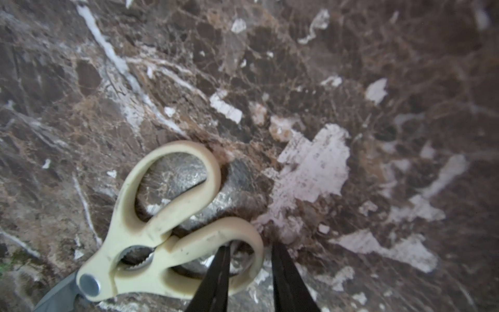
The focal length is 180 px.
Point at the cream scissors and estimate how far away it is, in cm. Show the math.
Location: (103, 278)
Edges: (136, 164), (150, 292)
Apparent size = sqrt((150 - 136)^2 + (292 - 164)^2) = 129 px
Physical size ≈ 7.4 cm
Depth = focal length * physical size / apparent size = 180 * 7.4 / 129 = 10.3 cm
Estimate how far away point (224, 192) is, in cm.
9.6
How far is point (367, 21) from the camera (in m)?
0.07
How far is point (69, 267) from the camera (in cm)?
12.5
